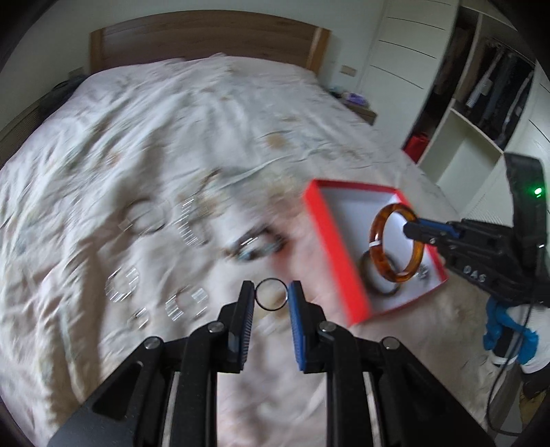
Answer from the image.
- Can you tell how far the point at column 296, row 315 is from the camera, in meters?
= 0.088
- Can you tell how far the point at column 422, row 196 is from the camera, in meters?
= 0.424
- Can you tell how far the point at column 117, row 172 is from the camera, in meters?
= 0.268
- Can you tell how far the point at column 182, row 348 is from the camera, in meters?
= 0.067
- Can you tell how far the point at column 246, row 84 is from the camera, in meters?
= 0.807
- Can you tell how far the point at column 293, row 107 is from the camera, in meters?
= 0.671
